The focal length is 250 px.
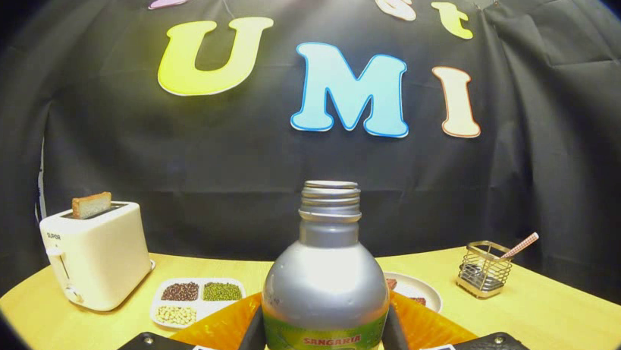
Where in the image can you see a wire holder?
(485, 267)

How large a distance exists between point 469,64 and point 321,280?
106.1 cm

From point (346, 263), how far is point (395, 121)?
631 millimetres

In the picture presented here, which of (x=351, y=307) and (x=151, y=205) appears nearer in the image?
(x=351, y=307)

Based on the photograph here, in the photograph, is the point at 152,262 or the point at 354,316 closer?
the point at 354,316

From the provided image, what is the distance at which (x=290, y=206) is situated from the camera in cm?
58.2

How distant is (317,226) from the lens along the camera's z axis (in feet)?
0.341

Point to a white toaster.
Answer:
[95, 253]

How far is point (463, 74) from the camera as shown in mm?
731

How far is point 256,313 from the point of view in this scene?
0.356ft

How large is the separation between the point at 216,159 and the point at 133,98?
12.76 inches

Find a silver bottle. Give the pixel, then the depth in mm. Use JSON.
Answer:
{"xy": [324, 277], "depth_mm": 94}

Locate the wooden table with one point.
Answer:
(561, 322)

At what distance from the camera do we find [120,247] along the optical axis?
0.294m

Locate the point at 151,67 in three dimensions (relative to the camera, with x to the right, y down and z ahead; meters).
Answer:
(-0.437, -0.345, 0.516)

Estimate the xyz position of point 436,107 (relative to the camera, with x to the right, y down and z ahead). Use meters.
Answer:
(0.390, -0.253, 0.688)

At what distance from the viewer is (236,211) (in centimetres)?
55.9

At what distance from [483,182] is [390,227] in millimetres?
421

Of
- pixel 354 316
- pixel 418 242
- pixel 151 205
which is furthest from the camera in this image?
pixel 418 242

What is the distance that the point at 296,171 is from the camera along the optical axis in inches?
23.17

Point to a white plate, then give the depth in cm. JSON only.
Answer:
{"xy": [417, 288], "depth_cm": 36.9}

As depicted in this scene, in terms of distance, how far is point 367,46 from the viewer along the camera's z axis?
0.650 m
